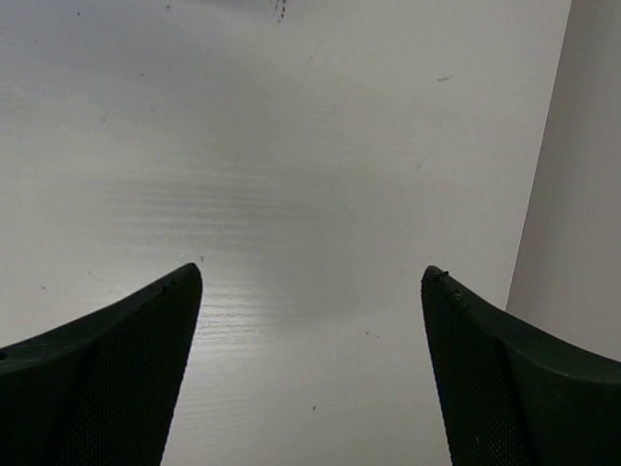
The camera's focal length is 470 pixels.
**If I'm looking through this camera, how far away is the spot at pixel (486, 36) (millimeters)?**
Close to 303 mm.

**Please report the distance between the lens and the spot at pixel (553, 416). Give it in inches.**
2.5 in, roughly.

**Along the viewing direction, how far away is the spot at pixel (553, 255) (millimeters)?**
Roughly 375 mm from the viewpoint.

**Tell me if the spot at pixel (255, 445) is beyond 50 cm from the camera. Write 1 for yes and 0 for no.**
0

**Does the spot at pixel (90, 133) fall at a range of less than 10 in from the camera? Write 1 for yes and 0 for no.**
1

